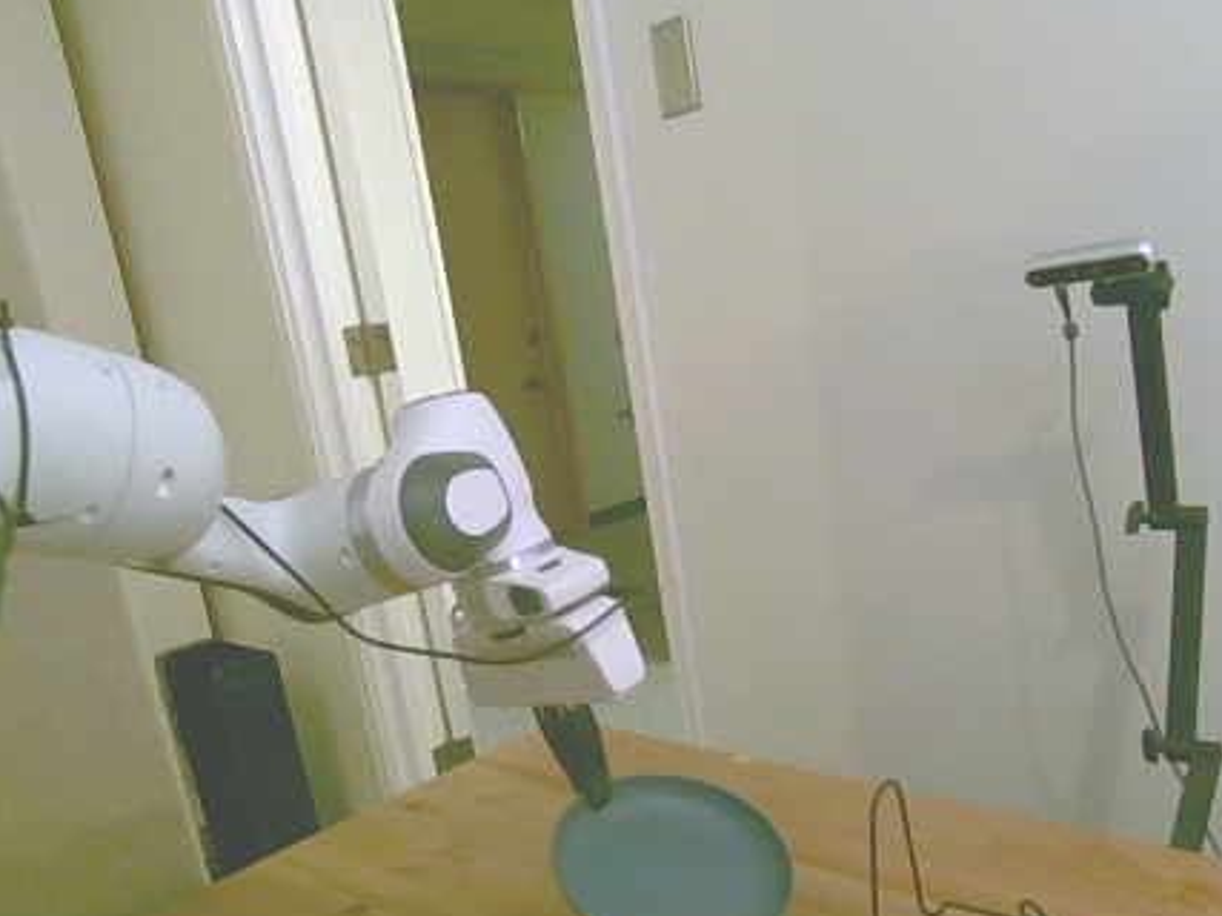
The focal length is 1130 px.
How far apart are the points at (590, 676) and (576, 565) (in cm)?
8.5
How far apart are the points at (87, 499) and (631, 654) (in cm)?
39.8
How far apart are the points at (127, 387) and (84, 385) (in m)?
0.026
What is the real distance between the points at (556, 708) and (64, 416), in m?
0.457
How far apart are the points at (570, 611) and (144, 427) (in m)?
0.343
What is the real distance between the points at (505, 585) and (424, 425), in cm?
13.0
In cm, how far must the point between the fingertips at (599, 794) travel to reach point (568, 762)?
3.9
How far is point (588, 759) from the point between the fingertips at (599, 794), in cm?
3.9
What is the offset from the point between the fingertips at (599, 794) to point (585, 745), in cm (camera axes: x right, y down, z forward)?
-0.9, -4.4, -2.6
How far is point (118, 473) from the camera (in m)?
0.545
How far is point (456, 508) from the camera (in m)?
0.769
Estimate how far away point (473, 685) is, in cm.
96.2
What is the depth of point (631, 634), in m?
0.851
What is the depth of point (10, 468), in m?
0.502
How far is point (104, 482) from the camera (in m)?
0.540
